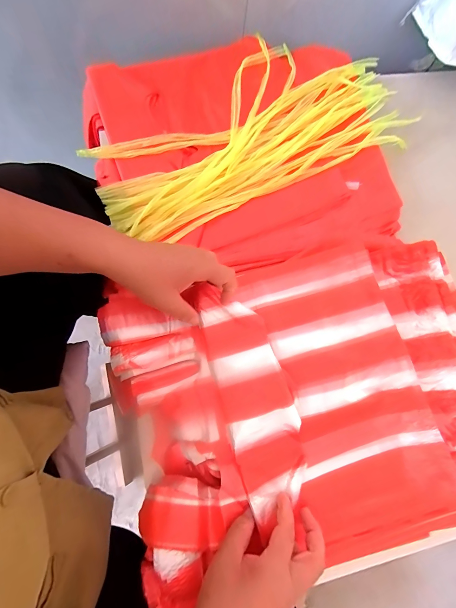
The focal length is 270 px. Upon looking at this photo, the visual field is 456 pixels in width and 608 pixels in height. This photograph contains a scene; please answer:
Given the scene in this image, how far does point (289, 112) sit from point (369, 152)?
15.1 centimetres

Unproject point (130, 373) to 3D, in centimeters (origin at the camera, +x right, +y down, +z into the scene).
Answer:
(-12.3, 8.7, 34.6)

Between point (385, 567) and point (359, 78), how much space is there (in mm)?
1247

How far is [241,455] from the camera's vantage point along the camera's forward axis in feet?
1.049

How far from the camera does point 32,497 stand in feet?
0.920

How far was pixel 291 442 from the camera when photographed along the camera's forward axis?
0.330 meters

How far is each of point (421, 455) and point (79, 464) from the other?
50.7cm

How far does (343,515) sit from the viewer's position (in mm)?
329

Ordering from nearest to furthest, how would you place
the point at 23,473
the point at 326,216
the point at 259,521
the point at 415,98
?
the point at 23,473 → the point at 259,521 → the point at 326,216 → the point at 415,98

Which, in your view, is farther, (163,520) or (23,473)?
(163,520)

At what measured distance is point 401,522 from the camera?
35.1 centimetres

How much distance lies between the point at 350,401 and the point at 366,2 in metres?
0.735

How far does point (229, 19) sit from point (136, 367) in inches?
23.76

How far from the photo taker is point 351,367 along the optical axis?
13.66 inches

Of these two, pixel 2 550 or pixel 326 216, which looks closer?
pixel 2 550

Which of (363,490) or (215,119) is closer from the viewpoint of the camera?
(363,490)

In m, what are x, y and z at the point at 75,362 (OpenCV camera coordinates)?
(-0.268, 0.103, 0.484)

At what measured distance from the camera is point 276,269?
1.270 ft

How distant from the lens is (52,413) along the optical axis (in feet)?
1.216

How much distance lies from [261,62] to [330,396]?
0.568m

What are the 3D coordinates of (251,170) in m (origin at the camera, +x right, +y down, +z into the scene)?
(0.039, -0.218, 0.450)

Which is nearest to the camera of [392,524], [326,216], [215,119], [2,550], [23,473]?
[2,550]

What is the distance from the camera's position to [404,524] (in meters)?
0.356
